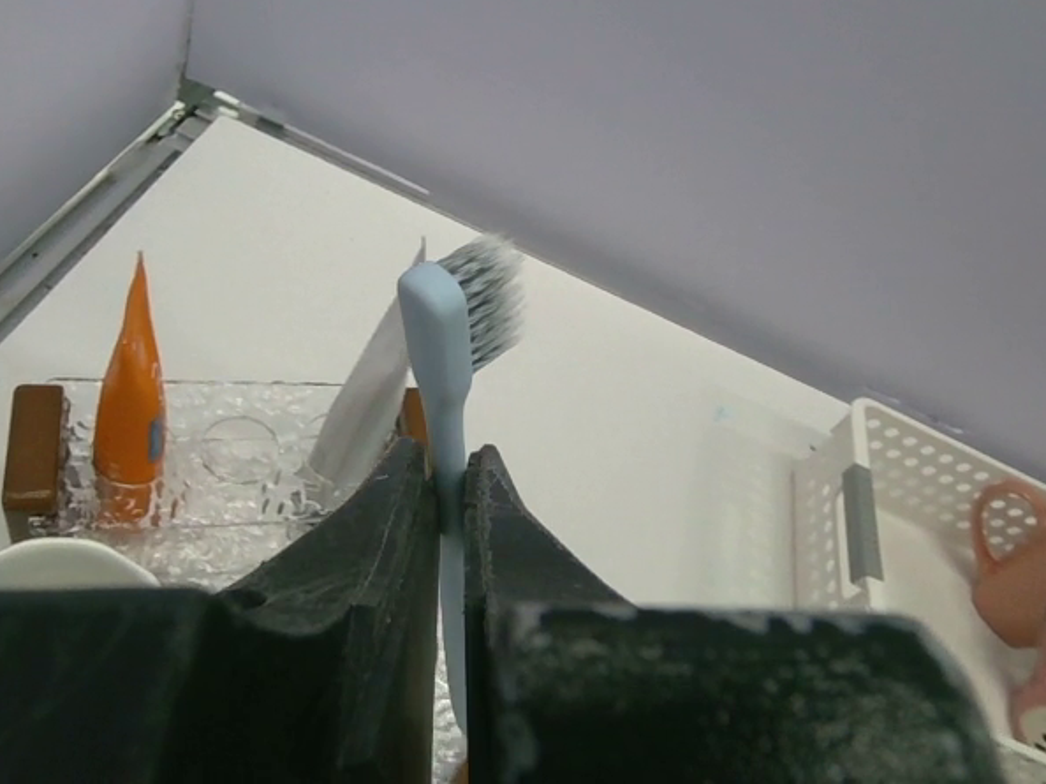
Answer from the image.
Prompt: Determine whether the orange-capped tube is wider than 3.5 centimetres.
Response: No

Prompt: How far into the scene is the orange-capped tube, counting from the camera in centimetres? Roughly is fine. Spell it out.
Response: Twenty-nine centimetres

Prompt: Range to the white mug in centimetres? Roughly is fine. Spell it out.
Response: Twenty-five centimetres

